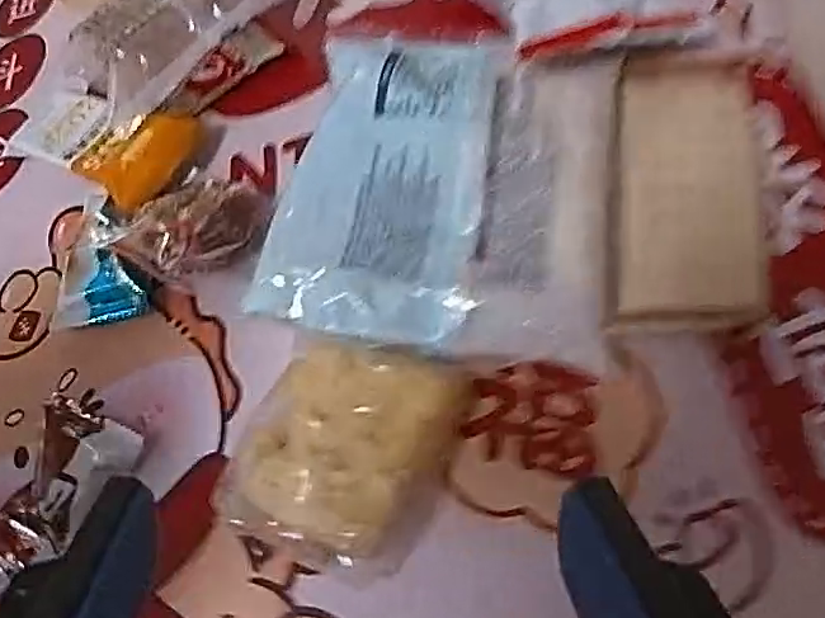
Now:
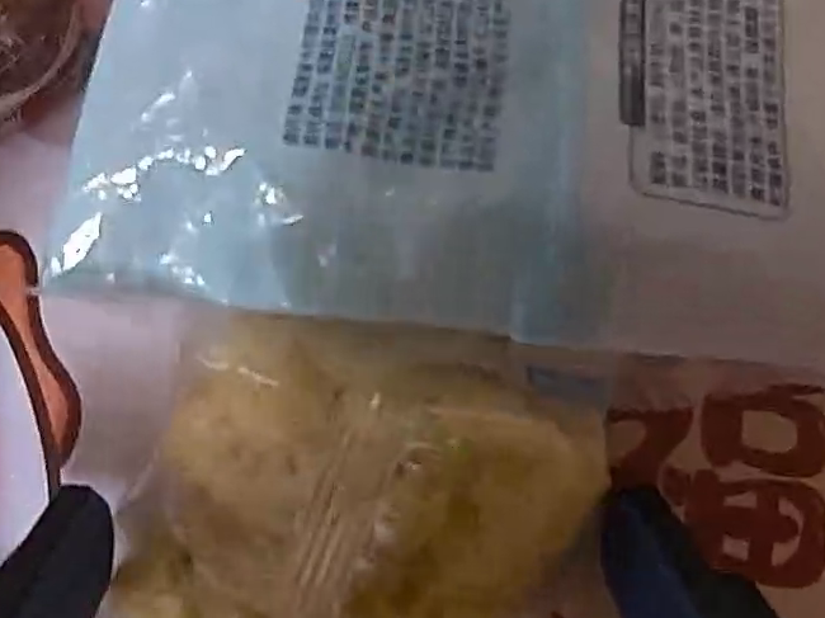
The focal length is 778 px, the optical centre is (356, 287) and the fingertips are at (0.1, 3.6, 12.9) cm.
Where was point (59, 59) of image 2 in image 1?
[245, 236]
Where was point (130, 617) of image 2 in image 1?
[255, 469]
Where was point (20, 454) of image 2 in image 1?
[206, 416]
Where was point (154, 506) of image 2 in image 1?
[272, 424]
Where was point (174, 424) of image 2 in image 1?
[286, 385]
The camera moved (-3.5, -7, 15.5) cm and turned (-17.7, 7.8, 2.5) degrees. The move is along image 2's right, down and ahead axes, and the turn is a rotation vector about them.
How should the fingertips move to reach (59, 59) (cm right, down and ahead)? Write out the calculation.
In image 1: (245, 236)
Lens distortion: too large to triangulate
Depth ≈ 13.0 cm
Right of the camera ≈ -5.4 cm
Down from the camera ≈ -4.2 cm
Offset = (right, down, depth) - fingertips = (-5.4, -4.2, 13.0) - (0.1, 3.6, 12.9) = (-5.5, -7.8, 0.1) cm
Between the fingers? no
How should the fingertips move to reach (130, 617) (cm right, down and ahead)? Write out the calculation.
In image 1: (255, 469)
Lens distortion: large, but it has little effect on this depth
Without the rotation = (255, 469) rotated by (17.7, -7.8, -2.5) degrees = (151, 233)
Disparity in y = 233 - 617 = -384 px
Pixels from centre = 233 - 287 = -54 px
Depth = (focal length · move down - pixels from centre · move ahead) / disparity = (778 · (-7) - (-54) · 15.5) / (-384) = (-5446 - (-837)) / (-384) = -4609 / (-384) = 12.0 cm
Right of the camera ≈ -3.9 cm
Down from the camera ≈ 5.6 cm
Offset = (right, down, depth) - fingertips = (-3.9, 5.6, 12.0) - (0.1, 3.6, 12.9) = (-4.0, 2.0, -0.9) cm
Between the fingers? maybe
